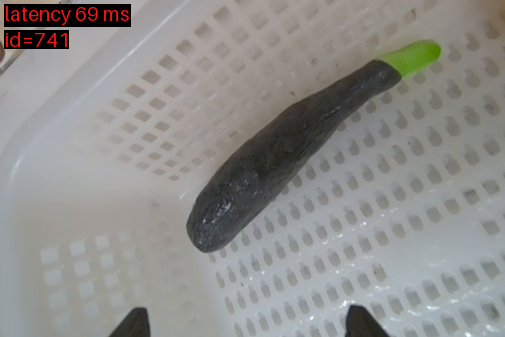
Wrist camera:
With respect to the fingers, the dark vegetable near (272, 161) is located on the right.
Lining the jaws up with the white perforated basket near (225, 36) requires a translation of 0.8 cm left and 6.7 cm up.
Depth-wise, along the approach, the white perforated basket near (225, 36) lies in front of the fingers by 7.9 cm.
